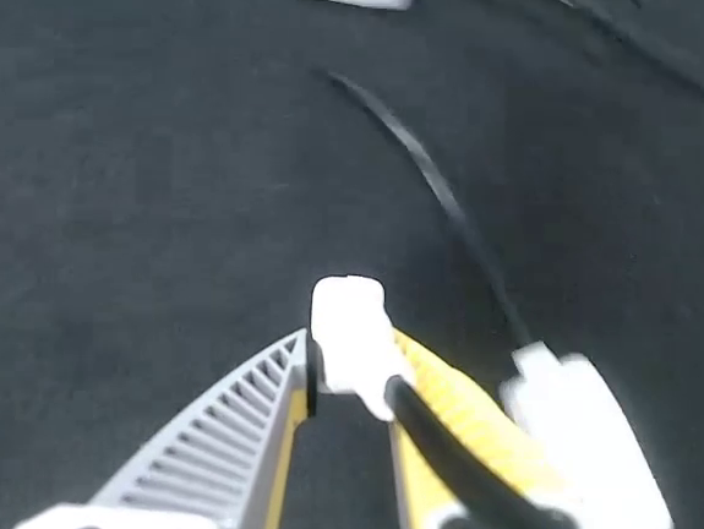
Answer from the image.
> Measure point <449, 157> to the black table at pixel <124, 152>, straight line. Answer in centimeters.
11.6 centimeters.
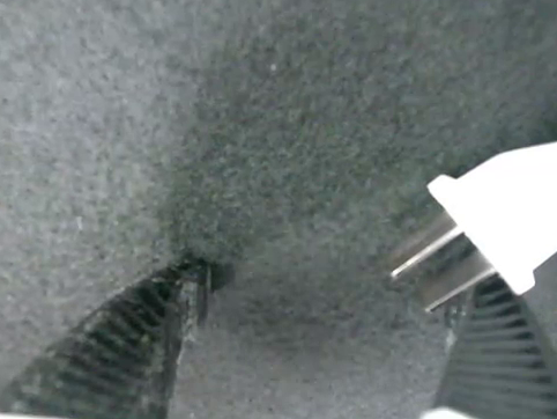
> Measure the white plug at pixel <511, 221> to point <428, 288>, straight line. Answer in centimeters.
2.3 centimeters.
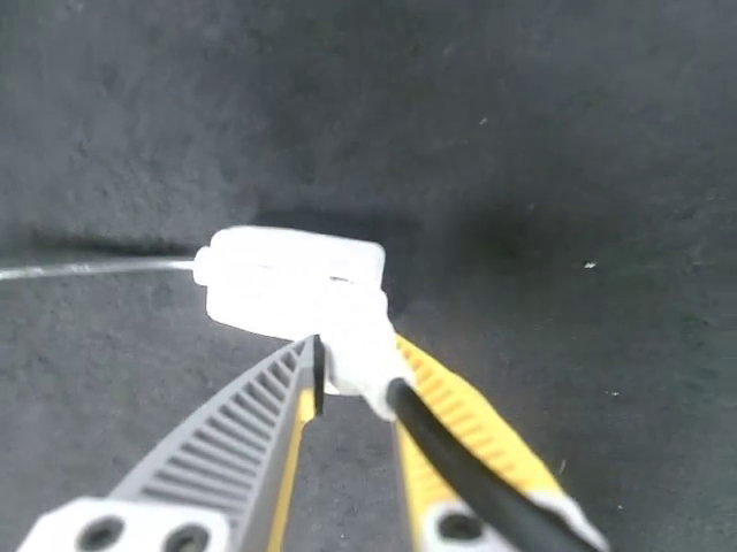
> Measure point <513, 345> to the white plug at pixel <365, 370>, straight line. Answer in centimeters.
7.0 centimeters.
